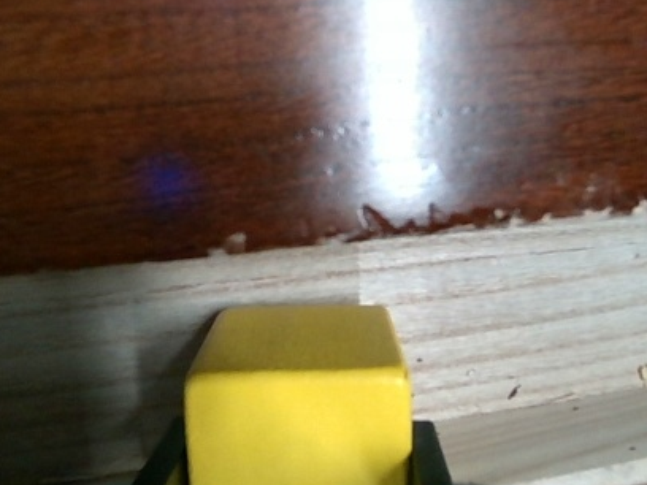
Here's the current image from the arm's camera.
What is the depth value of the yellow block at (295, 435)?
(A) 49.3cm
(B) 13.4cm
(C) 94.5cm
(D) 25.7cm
(B) 13.4cm
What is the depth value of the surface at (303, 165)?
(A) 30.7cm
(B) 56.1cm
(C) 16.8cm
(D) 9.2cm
(D) 9.2cm
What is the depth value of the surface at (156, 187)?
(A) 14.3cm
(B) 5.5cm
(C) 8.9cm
(C) 8.9cm
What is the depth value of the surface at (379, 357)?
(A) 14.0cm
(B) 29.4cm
(A) 14.0cm
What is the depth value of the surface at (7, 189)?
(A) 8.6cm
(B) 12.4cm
(A) 8.6cm
